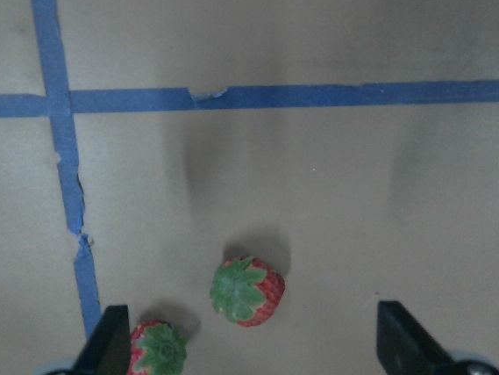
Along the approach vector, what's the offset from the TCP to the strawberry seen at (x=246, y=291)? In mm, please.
about 17 mm
